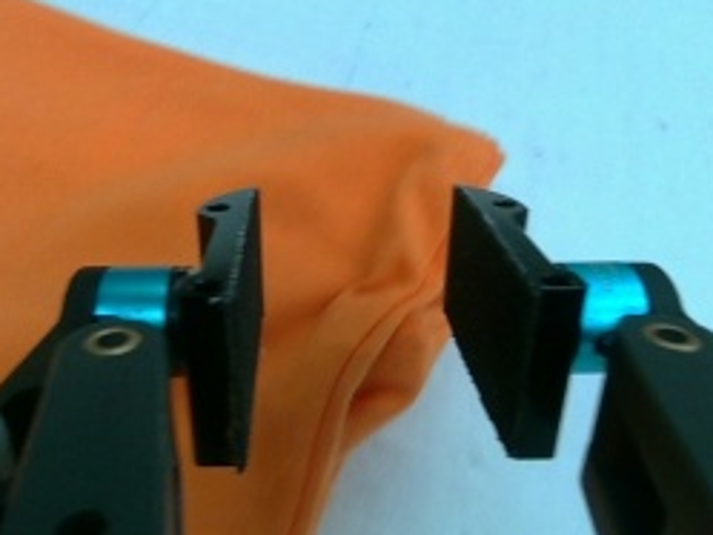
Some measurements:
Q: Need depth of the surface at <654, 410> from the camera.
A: 6.6 centimeters.
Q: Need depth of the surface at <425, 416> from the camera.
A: 15.3 centimeters.
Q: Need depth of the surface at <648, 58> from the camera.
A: 22.1 centimeters.
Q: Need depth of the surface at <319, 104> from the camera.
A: 18.0 centimeters.
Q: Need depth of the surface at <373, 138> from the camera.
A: 17.1 centimeters.
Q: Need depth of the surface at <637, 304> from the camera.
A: 8.6 centimeters.
